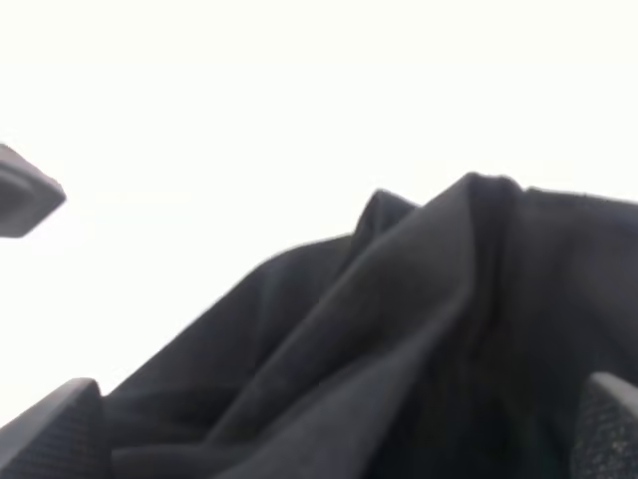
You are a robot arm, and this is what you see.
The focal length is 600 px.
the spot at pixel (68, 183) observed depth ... 24.5 cm
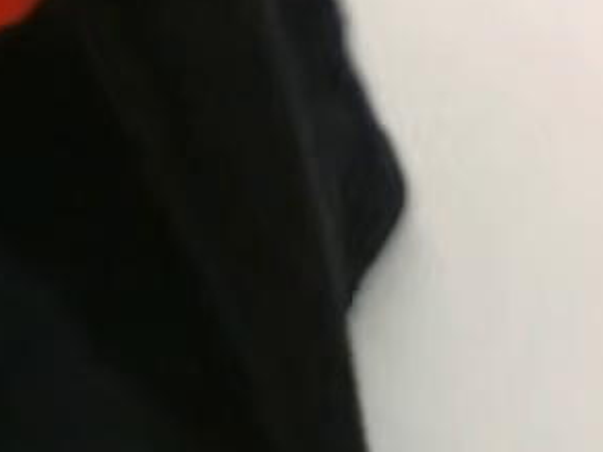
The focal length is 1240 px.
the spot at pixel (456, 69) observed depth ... 40.7 cm
